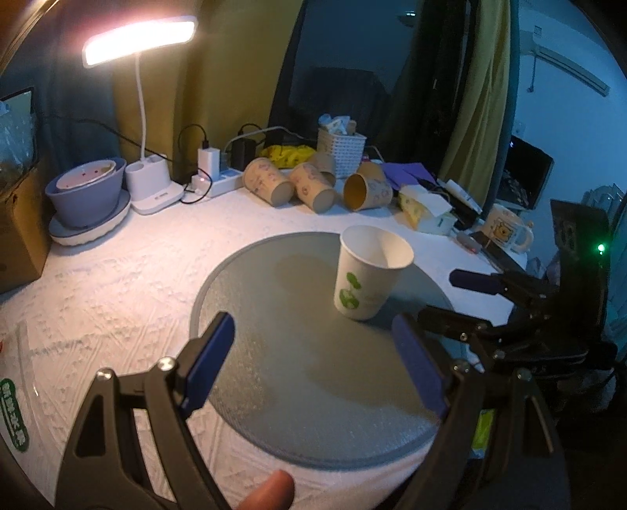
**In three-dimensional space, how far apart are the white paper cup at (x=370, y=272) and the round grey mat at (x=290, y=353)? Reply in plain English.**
I get 4.0 inches.

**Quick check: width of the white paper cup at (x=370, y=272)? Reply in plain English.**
It's about 2.2 inches across.

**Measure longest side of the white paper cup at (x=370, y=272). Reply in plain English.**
It measures roughly 3.8 inches.

